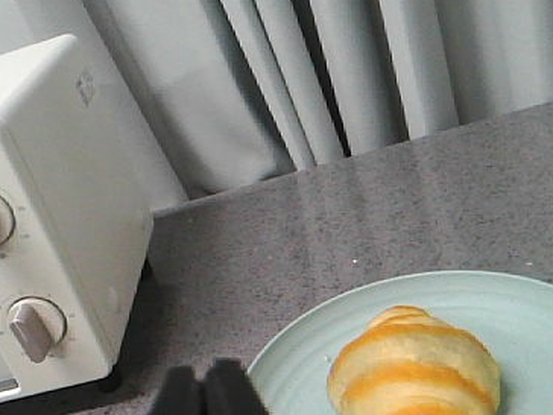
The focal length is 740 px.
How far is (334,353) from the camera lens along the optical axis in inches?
17.66

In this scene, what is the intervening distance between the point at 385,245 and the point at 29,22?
14.43 inches

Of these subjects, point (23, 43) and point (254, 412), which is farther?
point (23, 43)

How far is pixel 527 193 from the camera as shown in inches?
22.23

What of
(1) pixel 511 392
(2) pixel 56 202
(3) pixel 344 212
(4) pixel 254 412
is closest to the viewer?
(4) pixel 254 412

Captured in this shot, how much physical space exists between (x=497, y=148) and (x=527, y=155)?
0.034 m

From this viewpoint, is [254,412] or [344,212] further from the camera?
[344,212]

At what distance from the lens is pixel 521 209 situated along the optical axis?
0.550 meters

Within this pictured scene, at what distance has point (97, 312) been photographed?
17.72 inches

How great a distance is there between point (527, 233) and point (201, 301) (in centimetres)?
23.4

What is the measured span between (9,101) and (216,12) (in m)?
0.321

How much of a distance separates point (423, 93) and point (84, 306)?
404mm

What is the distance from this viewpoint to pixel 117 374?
19.10 inches

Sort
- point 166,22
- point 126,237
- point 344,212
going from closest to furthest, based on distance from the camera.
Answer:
point 126,237 < point 344,212 < point 166,22

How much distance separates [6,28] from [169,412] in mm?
640

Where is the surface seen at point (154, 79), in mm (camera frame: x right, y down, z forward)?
(-121, -126, 730)

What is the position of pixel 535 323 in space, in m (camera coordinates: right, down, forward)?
(0.139, 0.062, 0.417)

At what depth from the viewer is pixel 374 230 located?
0.584 m

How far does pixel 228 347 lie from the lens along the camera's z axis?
1.627 feet

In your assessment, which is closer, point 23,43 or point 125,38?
point 23,43

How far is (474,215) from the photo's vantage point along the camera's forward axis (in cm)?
56.0

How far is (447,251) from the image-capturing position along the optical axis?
20.75 inches

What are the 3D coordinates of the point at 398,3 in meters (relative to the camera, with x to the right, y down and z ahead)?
(0.107, -0.180, 0.676)
